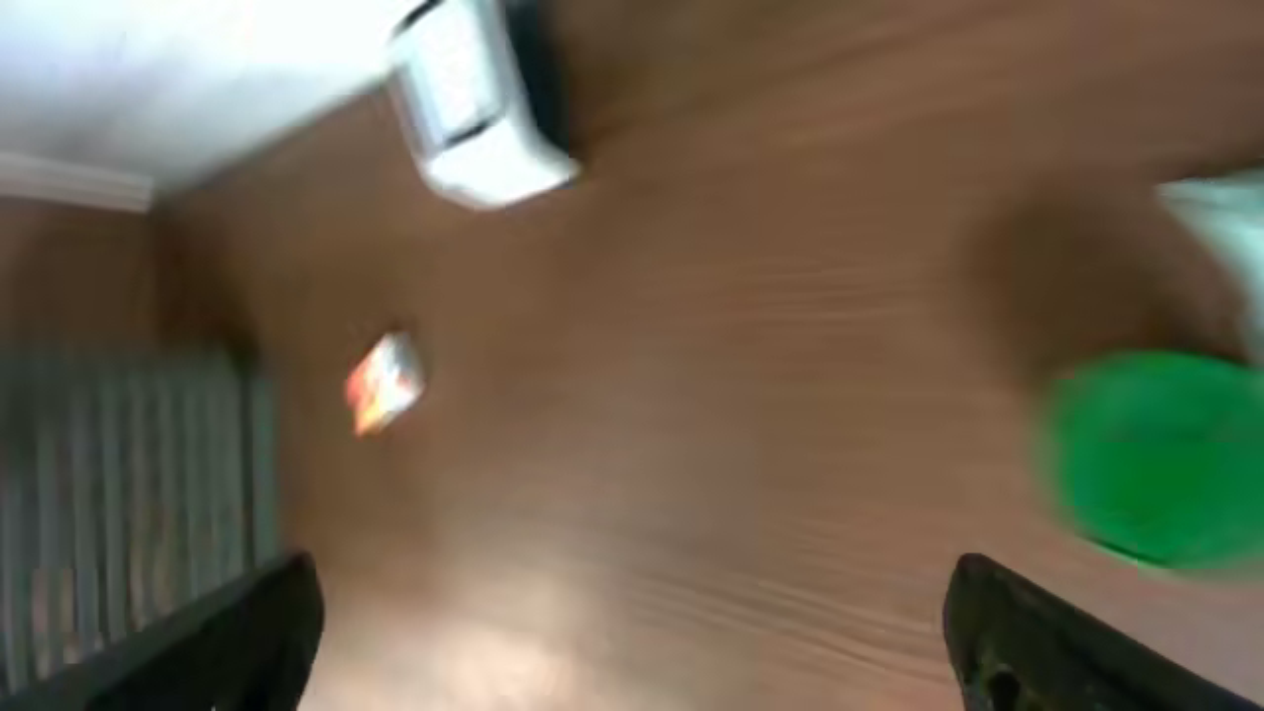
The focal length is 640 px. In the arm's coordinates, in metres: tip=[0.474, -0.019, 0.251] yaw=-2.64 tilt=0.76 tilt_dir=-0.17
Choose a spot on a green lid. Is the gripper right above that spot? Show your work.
Green lid: at (1156, 411)
Spot straight below the gripper: (955, 435)
Gap right in the image ≈ 0.070 m
Gap up in the image ≈ 0.020 m
Image right, in the arm's axes = (cos(yaw), sin(yaw)) = (cos(-2.64), sin(-2.64)) = (-0.877, -0.481)
Image up, in the arm's axes = (-sin(yaw), cos(yaw)) = (0.481, -0.877)
Move = gap right × image right + gap up × image up = 0.070 × (-0.877, -0.481) + 0.020 × (0.481, -0.877) = (-0.052, -0.051) m
New position = tip + move = (0.474, -0.019) + (-0.052, -0.051) = (0.422, -0.070) m
Length of the move = √((-0.052)² + (-0.051)²) = 0.073 m
Lined up (within 0.02 m)? 0.073 ≥ 0.02, so no
